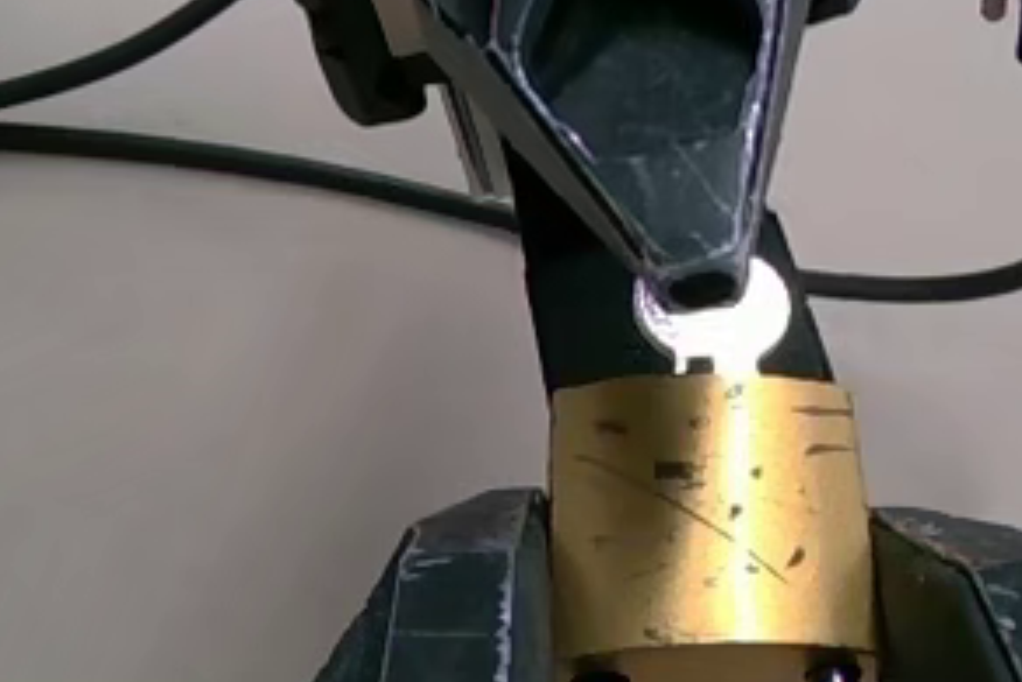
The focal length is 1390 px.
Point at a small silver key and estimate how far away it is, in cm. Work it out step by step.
Pixel: (729, 337)
Edge pixels: (650, 337), (791, 311)
Size in pixels = √((791 - 650)² + (337 - 311)²) = 143 px
Real size ≈ 1.2 cm
Depth = focal length × real size / size in pixels = 1390 × 1.2 / 143 = 11.7 cm
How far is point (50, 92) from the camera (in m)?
0.283
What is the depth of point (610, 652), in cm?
9.3
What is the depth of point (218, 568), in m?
0.229
